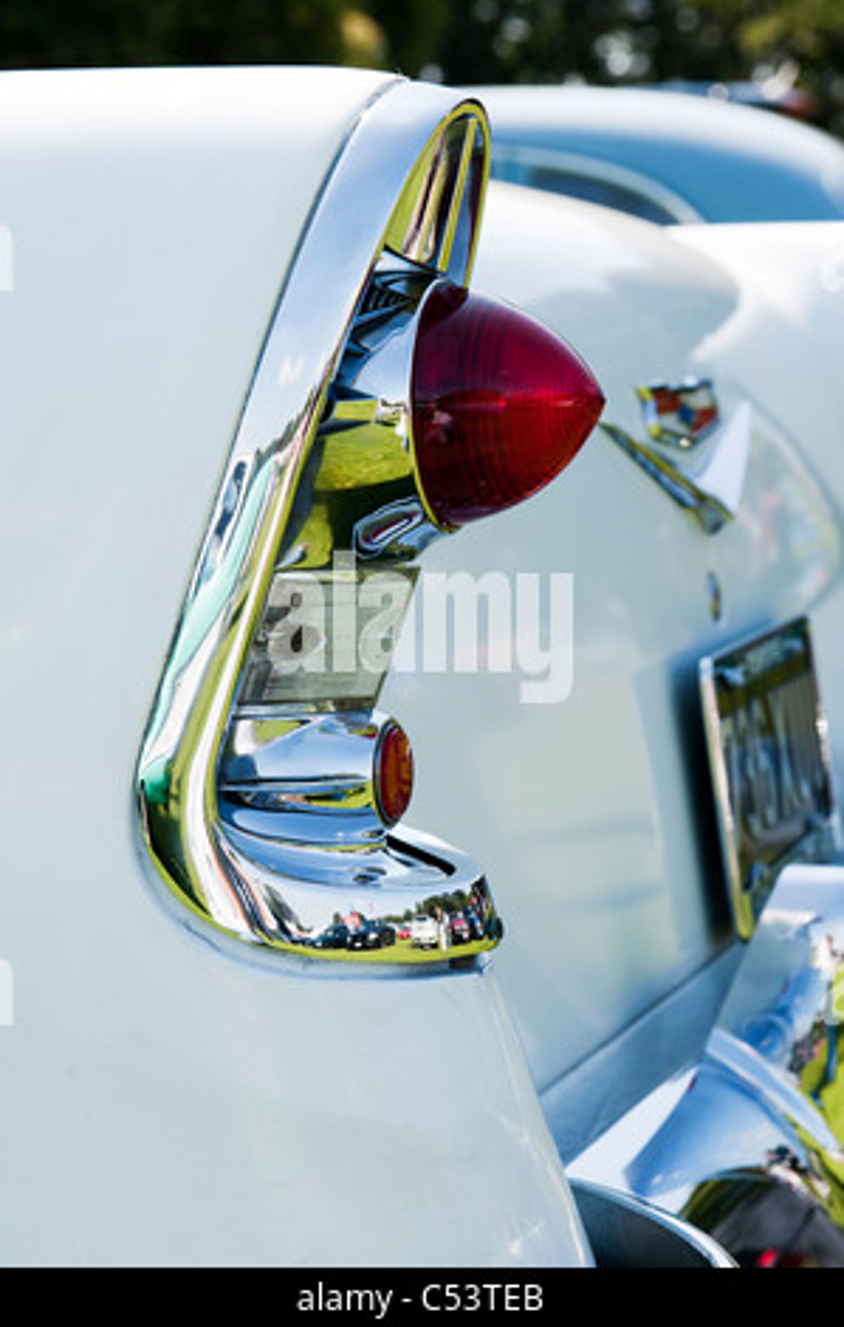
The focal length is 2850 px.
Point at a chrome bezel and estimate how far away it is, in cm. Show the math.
Position in the image: (255, 532)
Opposite edges: (246, 938), (390, 83)
Size in the image = √((390 - 246)² + (938 - 83)²) = 867 px
Physical size ≈ 39.4 cm
Distance = focal length × physical size / size in the image = 2850 × 39.4 / 867 = 129.5 cm
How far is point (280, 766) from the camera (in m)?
1.311
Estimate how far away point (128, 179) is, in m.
1.328
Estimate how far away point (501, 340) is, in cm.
134.8
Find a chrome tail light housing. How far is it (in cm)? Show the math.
Position in the image: (326, 583)
Opposite edges: (275, 947), (402, 83)
Size in the image = √((402 - 275)² + (947 - 83)²) = 873 px
Physical size ≈ 40.1 cm
Distance = focal length × physical size / size in the image = 2850 × 40.1 / 873 = 130.9 cm
